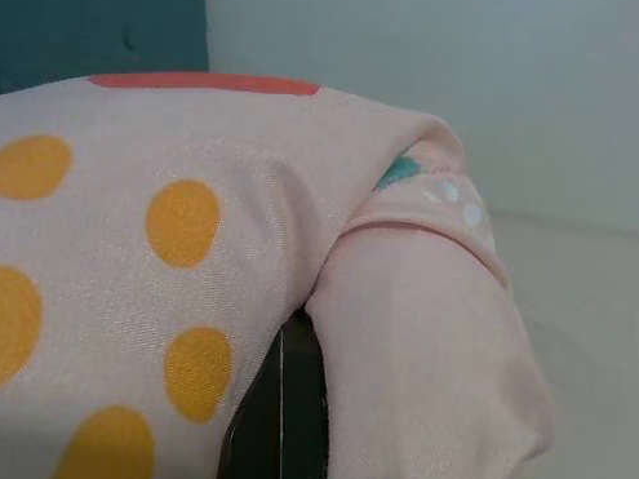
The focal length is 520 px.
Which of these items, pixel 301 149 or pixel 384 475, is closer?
pixel 384 475

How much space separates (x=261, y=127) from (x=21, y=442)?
61 mm

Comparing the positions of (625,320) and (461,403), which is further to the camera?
(625,320)

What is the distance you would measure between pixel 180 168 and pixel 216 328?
0.97 inches

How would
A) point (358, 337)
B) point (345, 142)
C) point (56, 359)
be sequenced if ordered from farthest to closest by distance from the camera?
point (345, 142) → point (358, 337) → point (56, 359)

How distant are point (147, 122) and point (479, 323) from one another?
0.206 feet

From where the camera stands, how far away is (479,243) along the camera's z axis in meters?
0.107

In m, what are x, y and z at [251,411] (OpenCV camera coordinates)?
(-0.010, 0.024, 0.071)

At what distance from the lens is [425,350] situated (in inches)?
3.03

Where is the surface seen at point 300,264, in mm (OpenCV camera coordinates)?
(-3, 4, 89)

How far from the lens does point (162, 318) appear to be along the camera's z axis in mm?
65

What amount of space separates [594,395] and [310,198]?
51.0 centimetres

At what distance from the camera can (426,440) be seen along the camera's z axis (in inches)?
2.59

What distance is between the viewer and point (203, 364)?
0.222 ft

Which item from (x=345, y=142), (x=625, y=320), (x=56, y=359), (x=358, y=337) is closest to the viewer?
(x=56, y=359)

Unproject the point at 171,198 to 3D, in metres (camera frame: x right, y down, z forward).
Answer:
(-0.021, -0.006, 0.073)

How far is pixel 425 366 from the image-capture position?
7.5cm

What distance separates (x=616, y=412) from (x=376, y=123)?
484mm

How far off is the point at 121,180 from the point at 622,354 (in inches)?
23.85

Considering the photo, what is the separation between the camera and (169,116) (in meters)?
0.084

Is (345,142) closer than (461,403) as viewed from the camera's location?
No

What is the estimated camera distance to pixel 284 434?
2.68 inches

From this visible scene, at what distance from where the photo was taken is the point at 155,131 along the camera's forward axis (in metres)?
0.080
